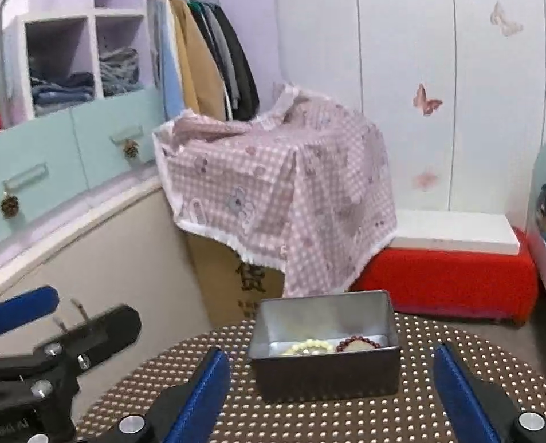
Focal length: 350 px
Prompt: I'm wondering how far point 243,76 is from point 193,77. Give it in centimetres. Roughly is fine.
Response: 31 cm

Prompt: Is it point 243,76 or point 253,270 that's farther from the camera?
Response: Point 243,76

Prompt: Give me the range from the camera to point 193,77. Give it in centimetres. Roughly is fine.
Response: 117 cm

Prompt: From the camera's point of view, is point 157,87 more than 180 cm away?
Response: No

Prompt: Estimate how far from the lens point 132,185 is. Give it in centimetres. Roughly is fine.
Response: 109 cm

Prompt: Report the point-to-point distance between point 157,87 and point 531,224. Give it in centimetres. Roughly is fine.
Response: 161 cm

